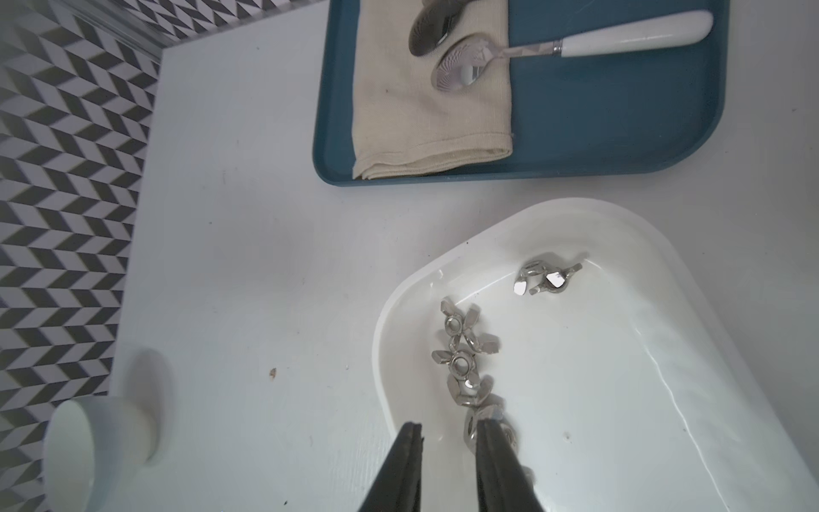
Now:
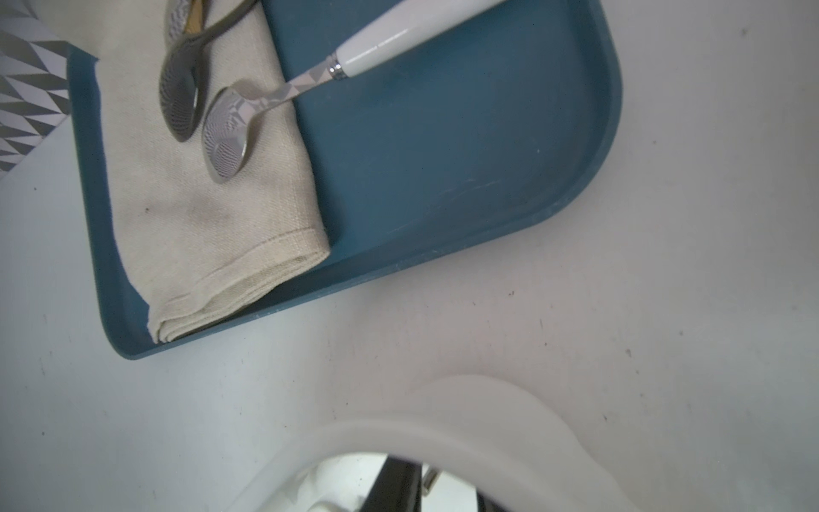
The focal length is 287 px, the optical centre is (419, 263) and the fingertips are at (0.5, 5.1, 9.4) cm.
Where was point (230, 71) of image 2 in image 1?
[475, 25]
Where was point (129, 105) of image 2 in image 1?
[383, 18]
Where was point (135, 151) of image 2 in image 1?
[382, 51]
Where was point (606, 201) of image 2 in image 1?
[686, 174]
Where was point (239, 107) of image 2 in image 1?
[483, 49]
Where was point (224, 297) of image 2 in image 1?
[425, 161]
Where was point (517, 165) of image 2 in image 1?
[643, 139]
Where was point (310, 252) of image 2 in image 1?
[504, 148]
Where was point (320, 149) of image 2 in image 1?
[517, 93]
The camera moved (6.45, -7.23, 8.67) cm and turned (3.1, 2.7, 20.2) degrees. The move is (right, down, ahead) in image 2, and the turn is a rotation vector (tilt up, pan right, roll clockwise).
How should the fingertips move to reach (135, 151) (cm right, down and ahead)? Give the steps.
Same point in image 1: (382, 51)
Lens distortion: small
Without the rotation = (382, 51) rotated by (-3.1, -2.7, -20.2) degrees = (303, 98)
Shift in x = 303 - 135 = 168 px
Pixels from centre = 303 - 419 = -116 px
Depth = (focal length × move right - pixels from centre × move ahead) / shift = (287 × 6.45 - (-116) × 8.67) / 168 = (1851.15 - (-1005.72)) / 168 = 2856.87 / 168 = 17.0 cm
Right of the camera ≈ -16.9 cm
Down from the camera ≈ -6.2 cm
Offset = (right, down, depth) - fingertips = (-16.9, -6.2, 17.0) - (0.5, 5.1, 9.4) = (-17.4, -11.3, 7.6) cm
Between the fingers? no
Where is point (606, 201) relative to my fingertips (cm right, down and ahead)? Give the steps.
Same point in image 1: (686, 174)
Lens distortion: small
Without the rotation = (686, 174) rotated by (-3.1, -2.7, -20.2) degrees = (616, 115)
Shift in y = 115 - 201 = -86 px
Pixels from centre = 115 - 263 = -148 px
Depth = (focal length × move down - pixels from centre × move ahead) / shift = (287 × (-7.23) - (-148) × 8.67) / (-86) = (-2075.01 - (-1283.16)) / (-86) = -791.85 / (-86) = 9.2 cm
Right of the camera = (x - centre x) × depth / focal length = (606 - 419) × 9.2 / 287 = 6.0 cm
Down from the camera = (y - centre y) × depth / focal length = (201 - 263) × 9.2 / 287 = -2.0 cm
Offset = (right, down, depth) - fingertips = (6.0, -2.0, 9.2) - (0.5, 5.1, 9.4) = (5.5, -7.1, -0.2) cm
Between the fingers? no
